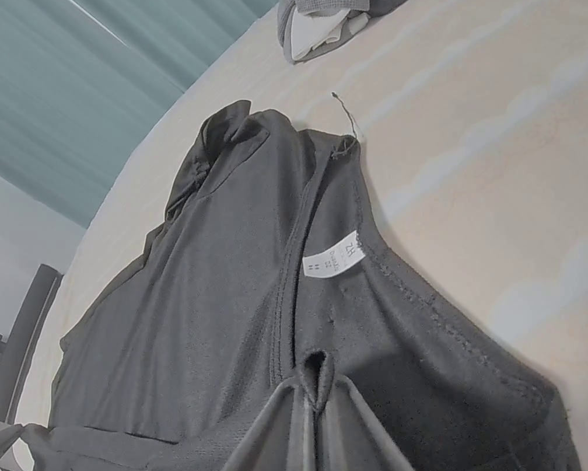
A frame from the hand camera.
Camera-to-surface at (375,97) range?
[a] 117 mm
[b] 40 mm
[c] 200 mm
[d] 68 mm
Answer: [c]
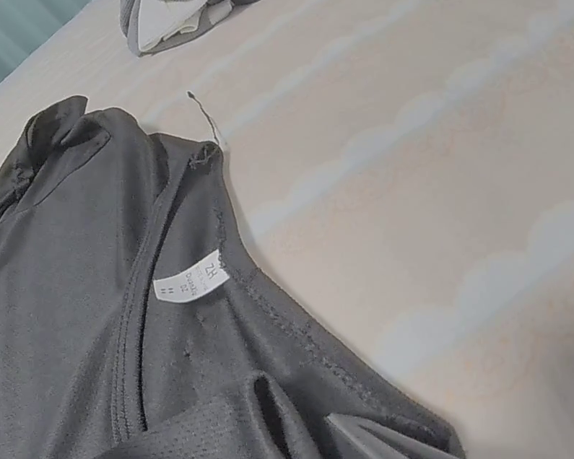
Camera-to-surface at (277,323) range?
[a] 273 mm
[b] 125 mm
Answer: [b]
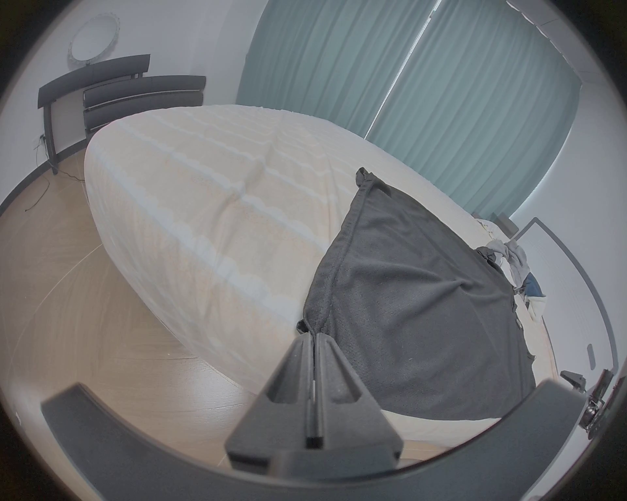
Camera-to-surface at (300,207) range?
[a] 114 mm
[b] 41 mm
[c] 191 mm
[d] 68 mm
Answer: [c]
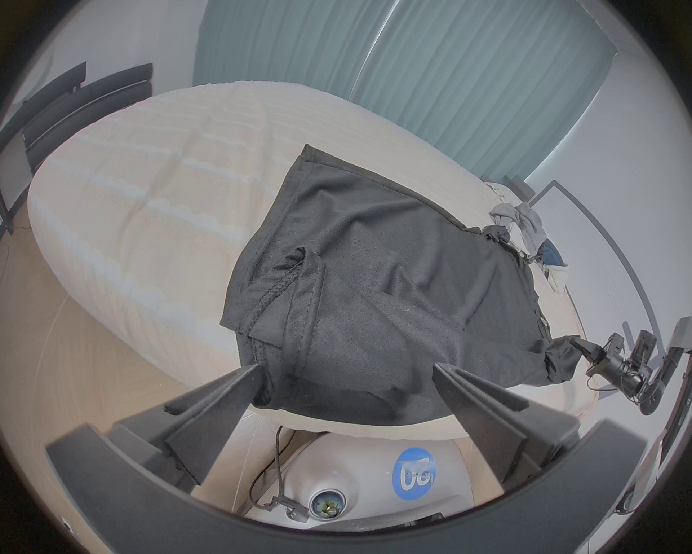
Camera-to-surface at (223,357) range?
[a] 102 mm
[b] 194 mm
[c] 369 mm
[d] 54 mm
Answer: [a]
